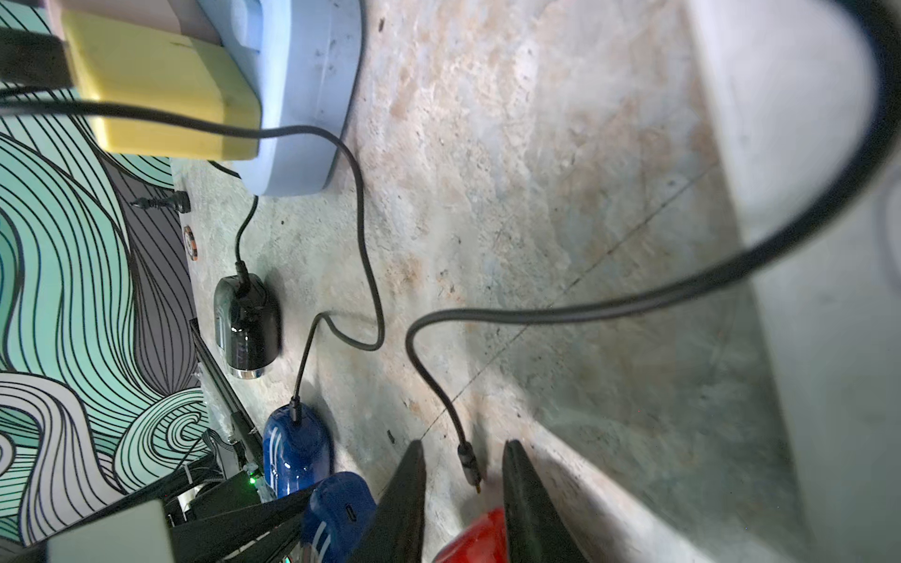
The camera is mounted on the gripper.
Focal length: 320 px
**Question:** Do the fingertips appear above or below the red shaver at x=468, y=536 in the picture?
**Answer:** above

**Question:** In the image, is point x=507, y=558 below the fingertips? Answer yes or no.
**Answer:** yes

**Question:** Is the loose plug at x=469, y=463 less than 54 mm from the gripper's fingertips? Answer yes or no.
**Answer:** yes

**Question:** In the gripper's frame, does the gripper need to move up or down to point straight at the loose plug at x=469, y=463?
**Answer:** down

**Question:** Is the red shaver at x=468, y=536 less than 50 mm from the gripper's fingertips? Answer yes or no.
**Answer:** yes

